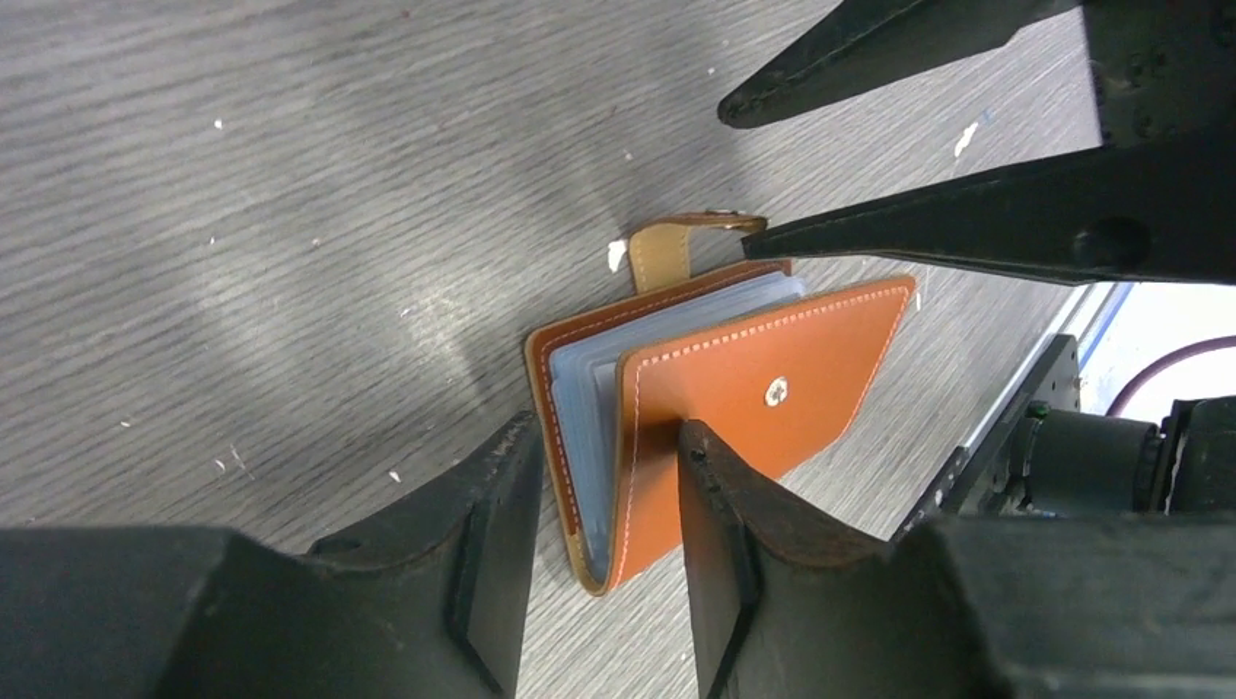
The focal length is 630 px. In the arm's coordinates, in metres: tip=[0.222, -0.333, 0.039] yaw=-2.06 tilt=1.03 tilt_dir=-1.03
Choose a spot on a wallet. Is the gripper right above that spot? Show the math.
Wallet: at (739, 353)
Spot straight below the gripper: (607, 428)
Offset right in the image ≈ 0.025 m
Offset up in the image ≈ 0.018 m
Image right, in the arm's axes = (cos(yaw), sin(yaw)) = (cos(-2.06), sin(-2.06)) = (-0.470, -0.883)
Image up, in the arm's axes = (-sin(yaw), cos(yaw)) = (0.883, -0.470)
Move = offset right × image right + offset up × image up = 0.025 × (-0.470, -0.883) + 0.018 × (0.883, -0.470) = (0.004, -0.031) m
Goal = tip + move = (0.222, -0.333) + (0.004, -0.031) = (0.226, -0.364) m
Length of the move = √(0.004² + (-0.031)²) = 0.031 m
Lined up (within 0.02 m)? 0.031 ≥ 0.02, so no
